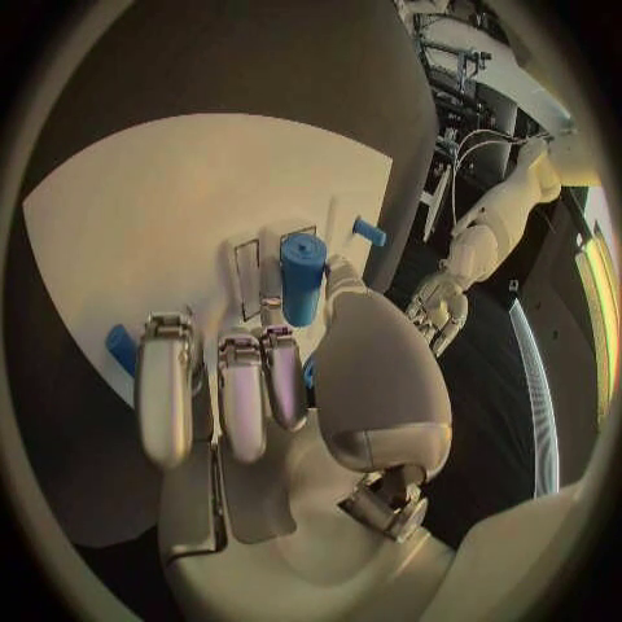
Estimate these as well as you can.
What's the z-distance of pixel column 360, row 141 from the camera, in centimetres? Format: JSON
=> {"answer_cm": 16.1}
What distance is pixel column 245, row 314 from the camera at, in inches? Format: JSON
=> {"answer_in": 5.5}
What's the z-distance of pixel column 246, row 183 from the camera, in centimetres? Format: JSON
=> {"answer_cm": 10.1}
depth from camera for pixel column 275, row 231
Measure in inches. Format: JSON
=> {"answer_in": 5.4}
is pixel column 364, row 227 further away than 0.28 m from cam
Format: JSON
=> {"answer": false}
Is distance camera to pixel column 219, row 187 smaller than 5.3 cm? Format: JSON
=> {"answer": false}
